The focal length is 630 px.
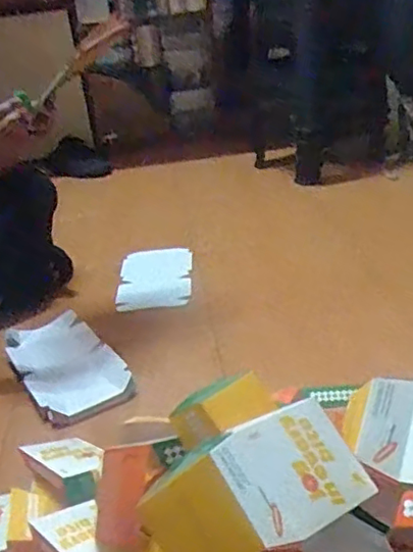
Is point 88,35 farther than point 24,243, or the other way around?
point 88,35

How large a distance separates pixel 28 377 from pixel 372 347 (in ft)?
2.21

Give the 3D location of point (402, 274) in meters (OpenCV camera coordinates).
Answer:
(0.483, 0.000, 1.574)

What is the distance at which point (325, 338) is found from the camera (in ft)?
4.26

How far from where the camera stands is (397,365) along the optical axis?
120.2 cm

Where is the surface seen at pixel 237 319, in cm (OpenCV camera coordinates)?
(6.4, 9.4, 133.9)

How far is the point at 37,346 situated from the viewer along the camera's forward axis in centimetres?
128.4

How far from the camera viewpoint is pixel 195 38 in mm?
2504

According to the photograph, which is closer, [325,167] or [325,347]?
[325,347]

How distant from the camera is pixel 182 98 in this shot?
8.496 feet

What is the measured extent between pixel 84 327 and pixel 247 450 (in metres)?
0.88

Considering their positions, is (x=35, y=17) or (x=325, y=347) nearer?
(x=325, y=347)

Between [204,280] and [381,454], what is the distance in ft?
3.08

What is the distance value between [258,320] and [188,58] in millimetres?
1519

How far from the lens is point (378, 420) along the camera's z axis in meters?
0.63

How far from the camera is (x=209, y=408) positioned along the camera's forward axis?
0.63 m

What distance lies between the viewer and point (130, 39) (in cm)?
247.8

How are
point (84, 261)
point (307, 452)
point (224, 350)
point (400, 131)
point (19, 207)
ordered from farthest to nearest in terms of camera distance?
1. point (400, 131)
2. point (84, 261)
3. point (19, 207)
4. point (224, 350)
5. point (307, 452)

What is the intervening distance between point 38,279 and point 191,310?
1.204 ft

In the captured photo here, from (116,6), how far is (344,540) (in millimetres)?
2291

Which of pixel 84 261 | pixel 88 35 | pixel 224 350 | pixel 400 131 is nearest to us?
pixel 224 350

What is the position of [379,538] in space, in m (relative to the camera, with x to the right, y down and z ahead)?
(0.159, 0.241, 0.565)

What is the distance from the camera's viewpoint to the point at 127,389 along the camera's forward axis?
112.8cm
